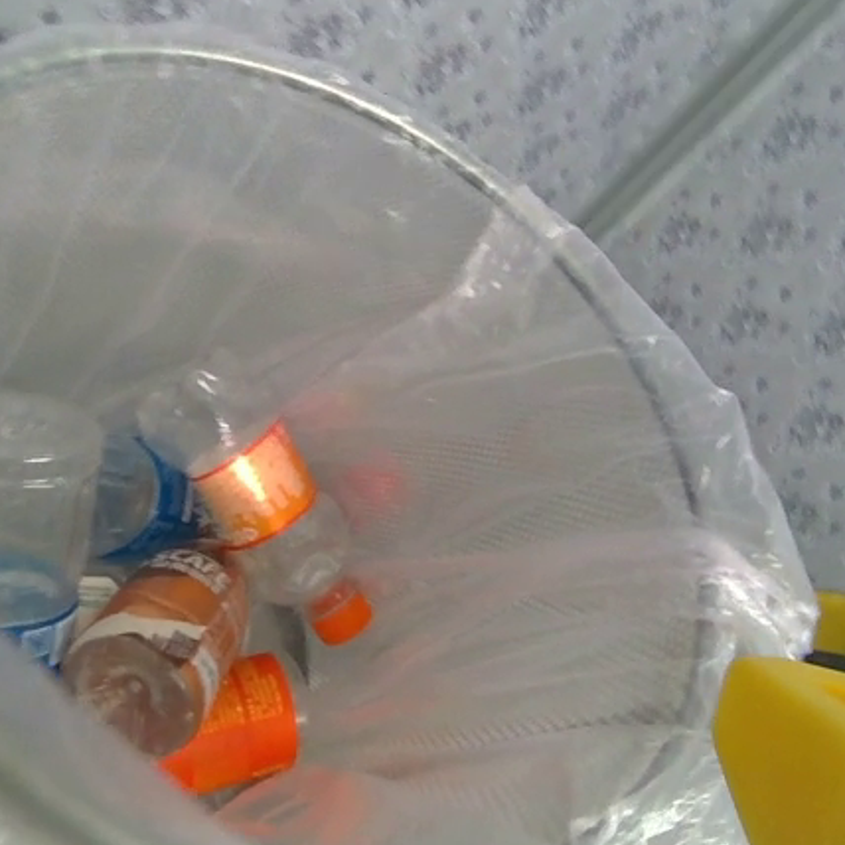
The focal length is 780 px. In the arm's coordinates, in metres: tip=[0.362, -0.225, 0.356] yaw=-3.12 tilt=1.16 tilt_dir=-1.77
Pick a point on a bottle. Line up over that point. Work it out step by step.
Bottle: pixel (214, 423)
Going straight down, the gripper lands at: (179, 797)
Error right in the picture ≈ 0.036 m
Error up in the picture ≈ 0.183 m
Picture right, in the arm's axes = (cos(yaw), sin(yaw)) = (cos(-3.12), sin(-3.12)) = (-1.000, -0.022)
Picture up, in the arm's axes = (-sin(yaw), cos(yaw)) = (0.022, -1.000)
Move = error right × picture right + error up × picture up = 0.036 × (-1.000, -0.022) + 0.183 × (0.022, -1.000) = (-0.032, -0.184) m
Goal = tip + move = (0.362, -0.225) + (-0.032, -0.184) = (0.330, -0.409) m
Distance to move = √((-0.032)² + (-0.184)²) = 0.187 m
Lined up before moving (within 0.02 m)? 0.187 ≥ 0.02, so no
